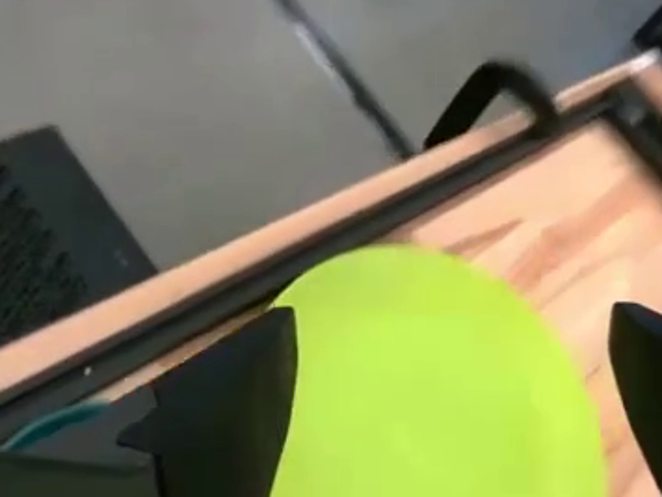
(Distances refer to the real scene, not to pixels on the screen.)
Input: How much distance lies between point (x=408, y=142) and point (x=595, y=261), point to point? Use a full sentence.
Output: In the real scene, point (x=408, y=142) and point (x=595, y=261) are separated by 120.3 cm, point to point.
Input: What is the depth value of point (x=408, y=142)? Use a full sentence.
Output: Judging by eye, point (x=408, y=142) is 166.9 cm from the camera.
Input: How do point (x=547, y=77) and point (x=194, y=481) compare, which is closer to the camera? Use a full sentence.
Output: Comparing how far point (x=547, y=77) and point (x=194, y=481) are from the camera, the nearer is point (x=194, y=481).
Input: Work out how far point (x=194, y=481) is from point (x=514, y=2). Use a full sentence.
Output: A string stretched from point (x=194, y=481) to point (x=514, y=2) would measure 247.3 cm.
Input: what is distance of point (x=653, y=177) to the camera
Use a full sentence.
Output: Point (x=653, y=177) lies at roughly 59.2 cm from the camera.
